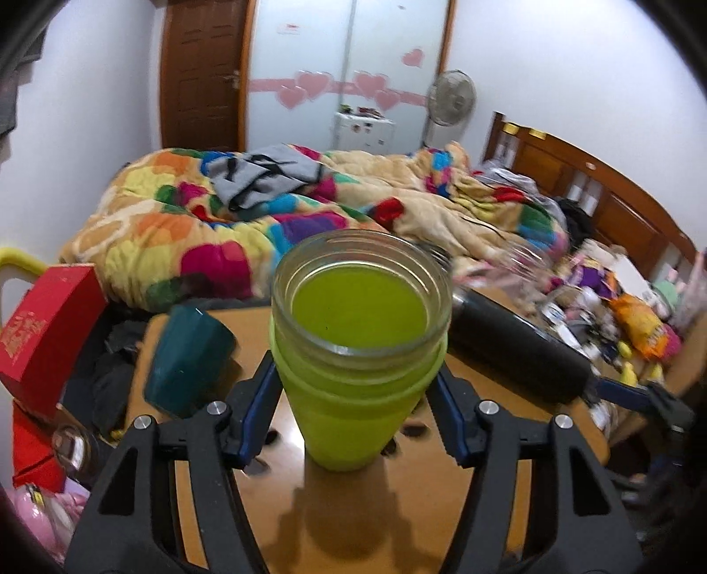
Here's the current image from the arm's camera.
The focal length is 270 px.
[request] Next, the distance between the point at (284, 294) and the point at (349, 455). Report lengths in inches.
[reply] 4.1 in
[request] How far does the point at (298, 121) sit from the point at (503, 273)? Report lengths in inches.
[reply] 75.0 in
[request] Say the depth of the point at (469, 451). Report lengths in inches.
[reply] 2.3 in
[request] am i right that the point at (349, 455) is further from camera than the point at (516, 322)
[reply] nope
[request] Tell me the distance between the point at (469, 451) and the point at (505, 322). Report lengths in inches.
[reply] 9.4 in
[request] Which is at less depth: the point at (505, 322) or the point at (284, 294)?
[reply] the point at (284, 294)
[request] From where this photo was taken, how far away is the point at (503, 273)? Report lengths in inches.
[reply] 21.0 in
